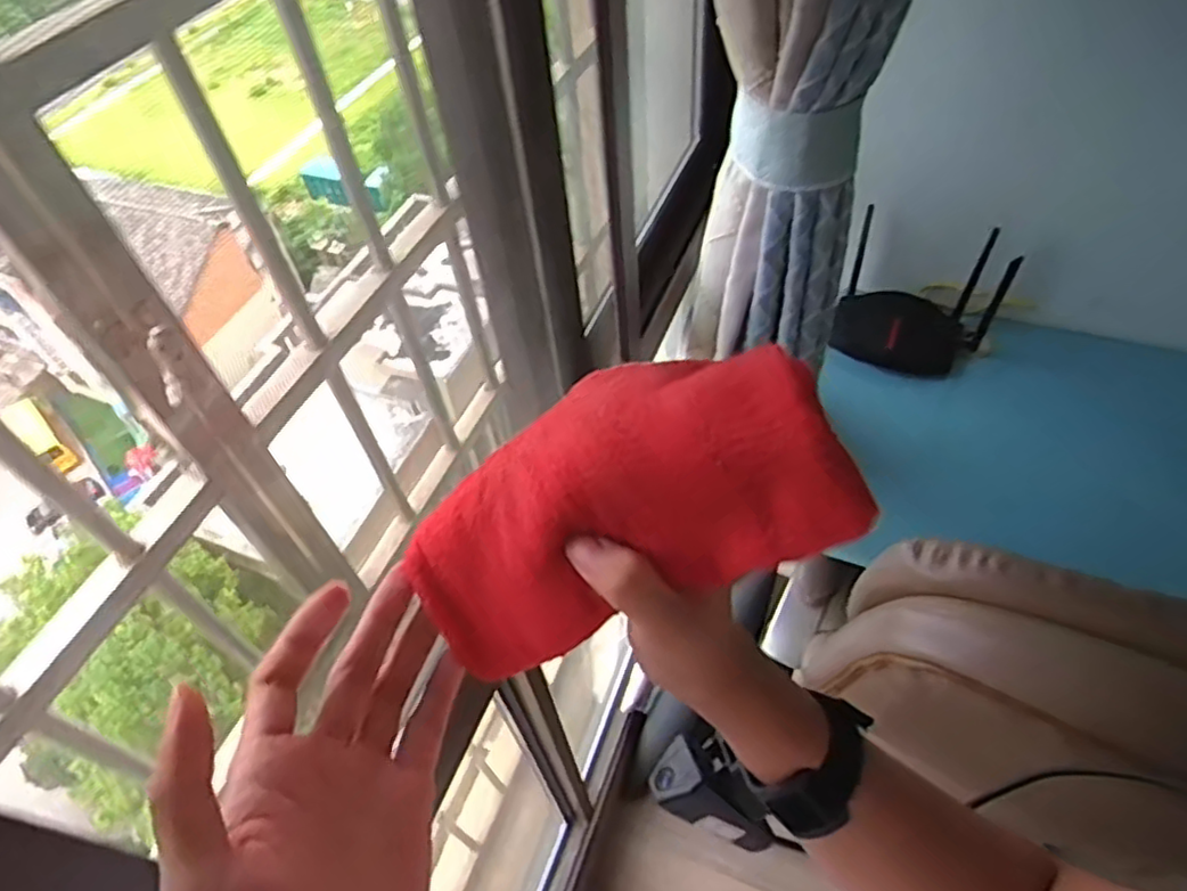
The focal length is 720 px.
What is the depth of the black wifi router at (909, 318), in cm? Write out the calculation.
Endpoints: (993, 228), (948, 376)
True size ≈ 23.1 cm
Size in the image = √((993 − 948)² + (376 − 228)²) = 155 px
Depth = focal length × true size ÷ size in the image = 720 × 23.1 ÷ 155 = 107.3 cm
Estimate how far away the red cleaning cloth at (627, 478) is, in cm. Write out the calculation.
Endpoints: (407, 580), (825, 412)
True size ≈ 17.0 cm
Size in the image = √((825 − 407)² + (580 − 412)²) = 450 px
Depth = focal length × true size ÷ size in the image = 720 × 17.0 ÷ 450 = 27.2 cm
